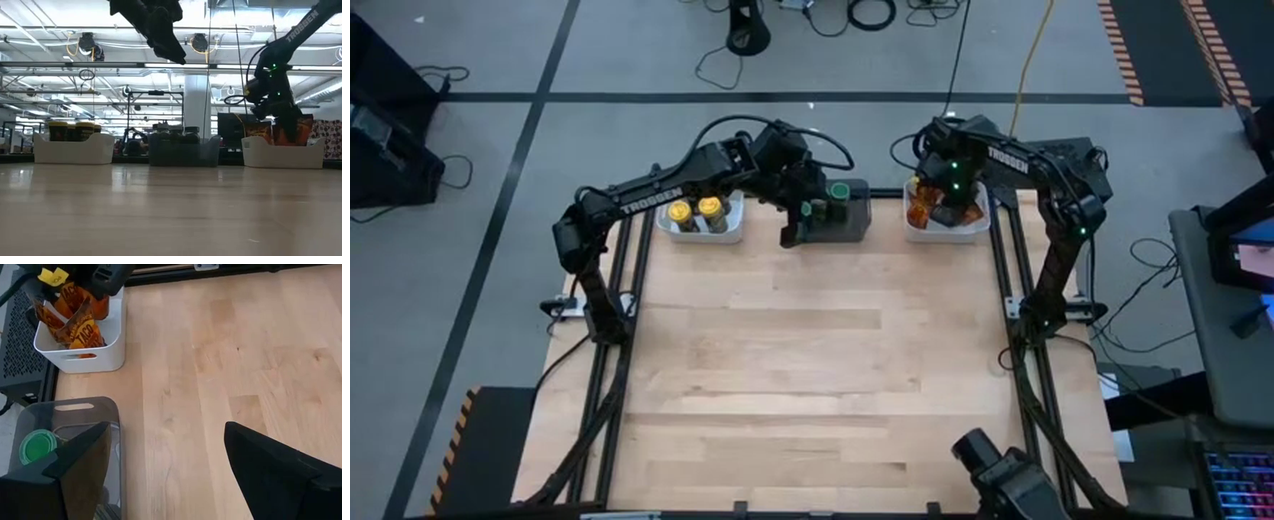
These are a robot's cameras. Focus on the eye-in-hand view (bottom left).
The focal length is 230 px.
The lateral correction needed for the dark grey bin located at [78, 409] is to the left.
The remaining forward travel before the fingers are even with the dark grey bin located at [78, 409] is 21.2 centimetres.
